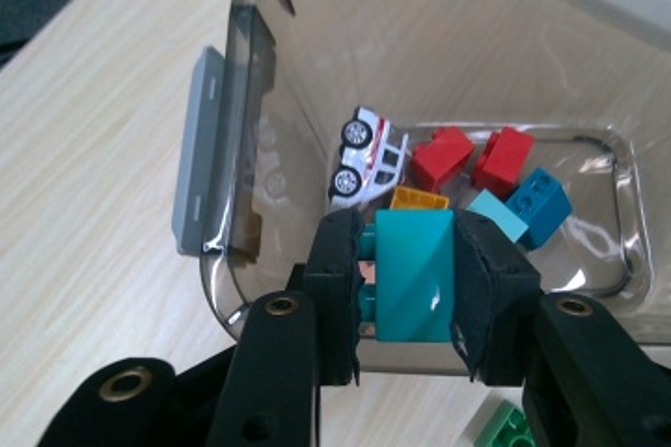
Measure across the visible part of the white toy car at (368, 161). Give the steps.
Real size ~ 3.6 cm
Edge pixels: (342, 156), (402, 169)
Size in the image = sqrt((402 - 342)**2 + (169 - 156)**2) = 61 px
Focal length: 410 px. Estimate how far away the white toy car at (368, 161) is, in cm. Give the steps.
Distance = focal length * real size / size in the image = 410 * 3.6 / 61 = 24.2 cm
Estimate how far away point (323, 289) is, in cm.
7.9
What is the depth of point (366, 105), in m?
0.28
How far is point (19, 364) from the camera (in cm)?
25.6
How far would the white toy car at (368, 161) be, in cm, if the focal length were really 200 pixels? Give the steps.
Distance = focal length * real size / size in the image = 200 * 3.6 / 61 = 11.8 cm
